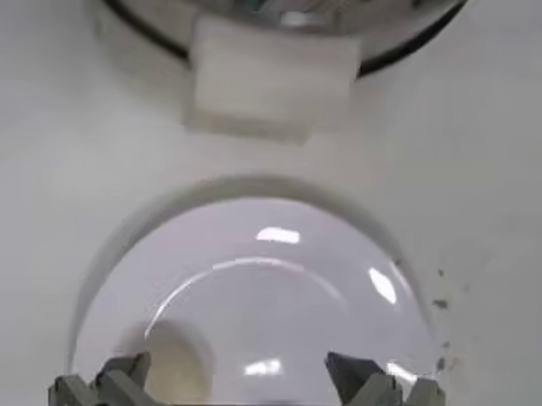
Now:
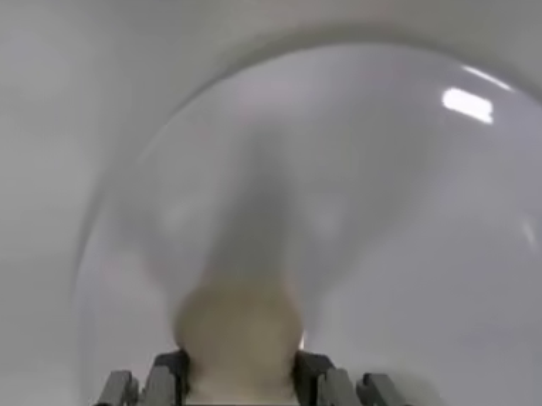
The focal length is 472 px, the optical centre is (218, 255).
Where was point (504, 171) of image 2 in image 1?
[336, 275]
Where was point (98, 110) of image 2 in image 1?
[78, 244]
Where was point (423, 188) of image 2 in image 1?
[288, 287]
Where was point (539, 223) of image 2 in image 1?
[360, 306]
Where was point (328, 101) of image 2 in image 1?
[224, 238]
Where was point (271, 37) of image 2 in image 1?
[189, 195]
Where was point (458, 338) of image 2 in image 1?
[317, 381]
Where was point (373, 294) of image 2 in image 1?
[261, 356]
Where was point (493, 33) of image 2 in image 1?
[326, 188]
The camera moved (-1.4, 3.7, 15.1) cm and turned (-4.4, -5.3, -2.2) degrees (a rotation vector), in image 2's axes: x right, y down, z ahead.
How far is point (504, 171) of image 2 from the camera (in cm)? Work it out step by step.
Same point in image 1: (336, 275)
Lens distortion: small
Corrected for the turn = (336, 275) rotated by (4.4, 5.3, 2.2) degrees = (383, 244)
Shift in x = 383 − 504 = -121 px
Pixels from centre = 383 − 218 = 165 px
Depth = (focal length × move right − pixels from centre × move ahead) ÷ shift = (472 × (-1.4) − 165 × 15.1) ÷ (-121) = (-660.8 − 2491.5) ÷ (-121) = -3152.3 ÷ (-121) = 26.1 cm
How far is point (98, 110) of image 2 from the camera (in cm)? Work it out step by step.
Same point in image 1: (78, 244)
Lens distortion: small
Corrected for the turn = (78, 244) rotated by (4.4, 5.3, 2.2) degrees = (125, 204)
Shift in y = 204 − 110 = 94 px
Pixels from centre = 204 − 255 = -51 px
Depth = (focal length × move down − pixels from centre × move ahead) ÷ shift = (472 × 3.7 − (-51) × 15.1) ÷ 94 = (1746.4 − (-770.1)) ÷ 94 = 2516.5 ÷ 94 = 26.8 cm
